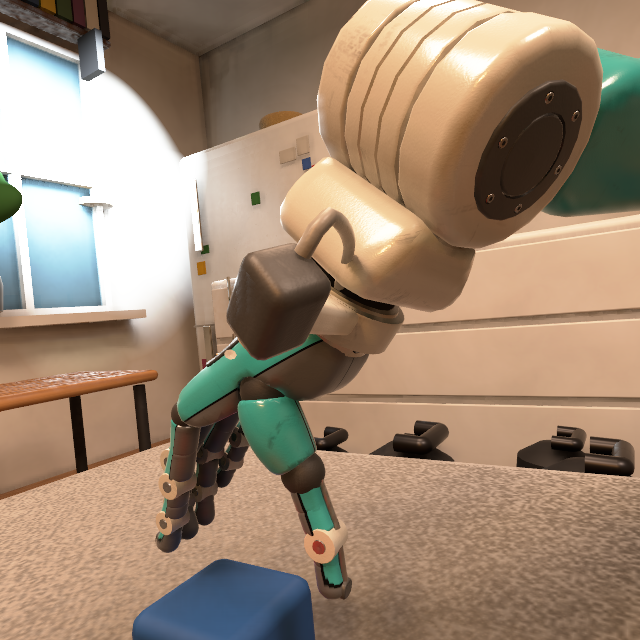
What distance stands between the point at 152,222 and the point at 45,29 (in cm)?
116.0

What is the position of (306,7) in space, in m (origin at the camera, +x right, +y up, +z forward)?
(-0.088, 2.030, 3.205)

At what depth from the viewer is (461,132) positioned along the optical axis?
0.359 ft

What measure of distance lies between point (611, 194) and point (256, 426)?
0.475 feet

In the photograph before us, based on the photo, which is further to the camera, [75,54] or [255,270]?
[75,54]

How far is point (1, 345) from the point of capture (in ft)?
8.021

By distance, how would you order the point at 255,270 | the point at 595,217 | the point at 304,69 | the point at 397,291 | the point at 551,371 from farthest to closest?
the point at 304,69 > the point at 595,217 > the point at 551,371 > the point at 397,291 > the point at 255,270

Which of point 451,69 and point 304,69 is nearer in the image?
point 451,69

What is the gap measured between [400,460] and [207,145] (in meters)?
3.701

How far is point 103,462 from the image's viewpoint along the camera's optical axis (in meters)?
2.801

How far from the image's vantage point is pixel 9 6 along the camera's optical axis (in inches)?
94.15

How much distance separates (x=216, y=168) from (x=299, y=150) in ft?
1.983

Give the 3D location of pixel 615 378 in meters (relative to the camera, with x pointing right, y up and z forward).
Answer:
(0.975, -0.193, 1.629)

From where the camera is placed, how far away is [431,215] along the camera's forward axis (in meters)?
0.126

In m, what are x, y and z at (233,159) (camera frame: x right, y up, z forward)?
(-0.498, 0.923, 2.838)

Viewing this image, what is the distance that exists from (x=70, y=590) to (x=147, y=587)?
4.8 centimetres

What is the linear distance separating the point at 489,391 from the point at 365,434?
1.894 ft

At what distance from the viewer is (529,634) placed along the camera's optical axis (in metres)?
0.219

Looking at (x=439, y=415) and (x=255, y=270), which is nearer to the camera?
(x=255, y=270)

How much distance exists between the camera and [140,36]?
129.83 inches

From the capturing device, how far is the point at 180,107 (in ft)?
11.653

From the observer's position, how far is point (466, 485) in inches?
15.76

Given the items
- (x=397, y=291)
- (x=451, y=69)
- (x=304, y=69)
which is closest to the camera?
(x=451, y=69)
